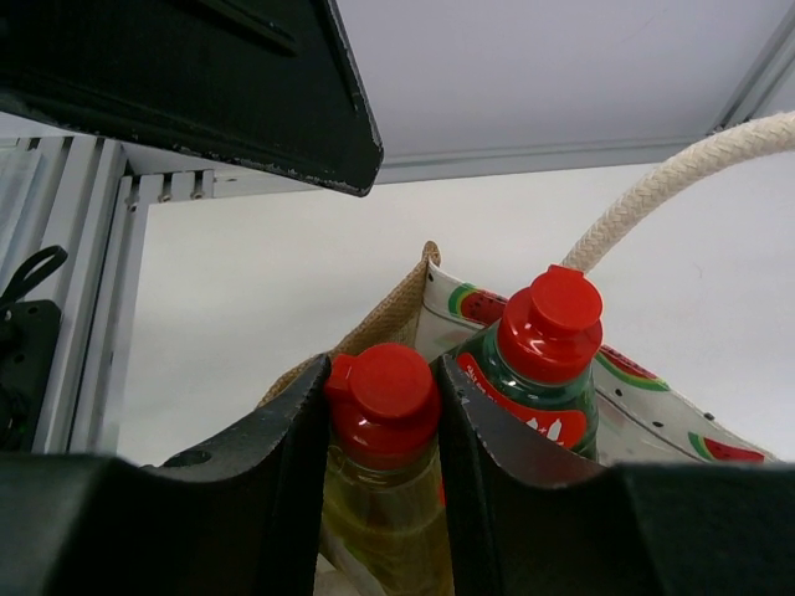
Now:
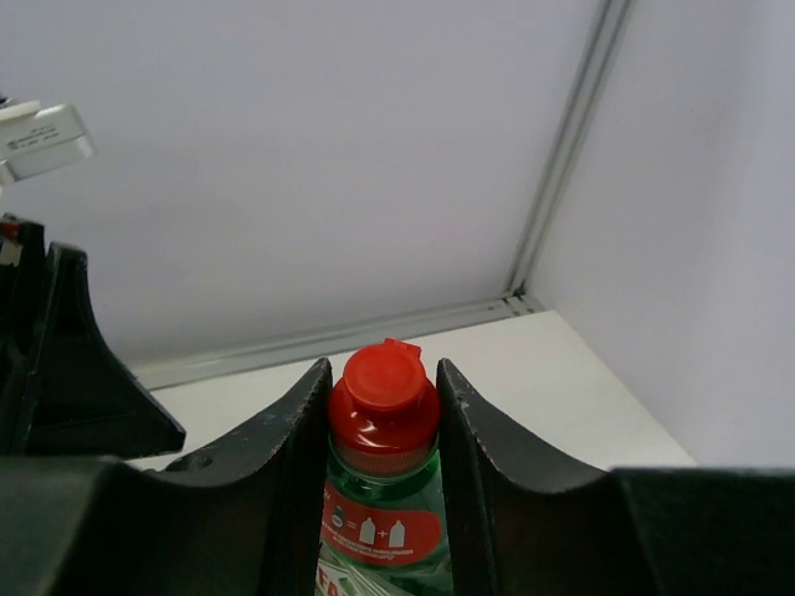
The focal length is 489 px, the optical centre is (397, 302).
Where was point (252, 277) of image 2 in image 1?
[388, 58]
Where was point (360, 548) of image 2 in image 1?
moved
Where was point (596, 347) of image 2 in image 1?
out of view
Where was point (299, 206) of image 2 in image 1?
out of view
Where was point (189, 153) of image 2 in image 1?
out of view
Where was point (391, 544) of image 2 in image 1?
moved
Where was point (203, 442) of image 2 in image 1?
[317, 262]
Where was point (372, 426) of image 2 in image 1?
moved
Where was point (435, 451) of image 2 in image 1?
moved
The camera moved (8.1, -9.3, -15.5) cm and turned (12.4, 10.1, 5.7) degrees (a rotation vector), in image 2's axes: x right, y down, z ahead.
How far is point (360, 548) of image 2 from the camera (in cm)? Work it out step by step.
Same point in image 1: it moved, so can't triangulate
Depth by eye ≈ 13.6 cm
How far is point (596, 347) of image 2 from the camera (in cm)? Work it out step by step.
Same point in image 1: out of view, so can't triangulate
Depth by eye ≈ 72.1 cm
